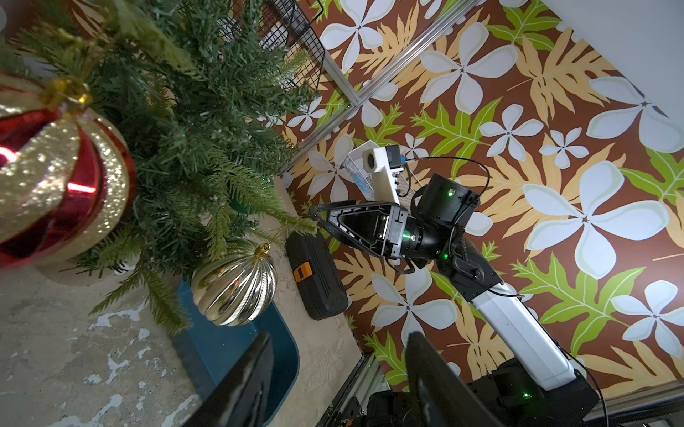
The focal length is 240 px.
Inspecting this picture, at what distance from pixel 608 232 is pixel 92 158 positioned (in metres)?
0.891

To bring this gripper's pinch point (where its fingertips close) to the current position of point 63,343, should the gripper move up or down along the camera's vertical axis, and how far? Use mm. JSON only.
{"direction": "down", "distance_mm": 93}

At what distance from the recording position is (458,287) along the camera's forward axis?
34.1cm

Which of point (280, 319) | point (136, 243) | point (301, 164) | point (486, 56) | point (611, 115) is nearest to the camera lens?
point (136, 243)

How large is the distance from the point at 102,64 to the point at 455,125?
2.571ft

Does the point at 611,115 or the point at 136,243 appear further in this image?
the point at 611,115

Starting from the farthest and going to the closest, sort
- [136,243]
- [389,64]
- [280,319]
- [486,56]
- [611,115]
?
1. [389,64]
2. [486,56]
3. [611,115]
4. [280,319]
5. [136,243]

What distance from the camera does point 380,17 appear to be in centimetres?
63.6

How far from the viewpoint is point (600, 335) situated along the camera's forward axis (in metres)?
0.572

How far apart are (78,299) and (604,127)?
42.11 inches

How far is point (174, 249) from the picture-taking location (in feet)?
0.727

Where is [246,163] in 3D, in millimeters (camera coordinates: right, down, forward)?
(-98, -46, 248)

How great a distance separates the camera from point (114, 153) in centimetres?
10.5

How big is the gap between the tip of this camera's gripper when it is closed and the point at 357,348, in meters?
0.750

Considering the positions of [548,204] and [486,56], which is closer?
[548,204]

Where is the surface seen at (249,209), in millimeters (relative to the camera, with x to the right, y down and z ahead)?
(-81, -1, 214)

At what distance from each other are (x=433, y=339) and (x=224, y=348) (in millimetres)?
597

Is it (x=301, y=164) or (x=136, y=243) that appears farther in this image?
(x=301, y=164)

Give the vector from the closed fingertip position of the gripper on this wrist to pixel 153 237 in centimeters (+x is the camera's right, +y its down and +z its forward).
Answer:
(-13.1, -3.3, 7.2)

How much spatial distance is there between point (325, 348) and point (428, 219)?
0.469 meters

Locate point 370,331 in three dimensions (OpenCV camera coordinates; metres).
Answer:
(0.102, 0.387, 0.819)

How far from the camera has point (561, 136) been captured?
0.623 m

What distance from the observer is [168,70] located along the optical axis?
0.184m

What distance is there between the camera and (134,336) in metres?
0.329

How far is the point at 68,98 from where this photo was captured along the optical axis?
0.293 feet

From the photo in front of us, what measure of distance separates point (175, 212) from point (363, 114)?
2.493 ft

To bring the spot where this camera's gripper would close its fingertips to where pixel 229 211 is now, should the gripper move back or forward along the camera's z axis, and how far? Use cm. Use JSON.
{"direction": "forward", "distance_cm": 11.5}
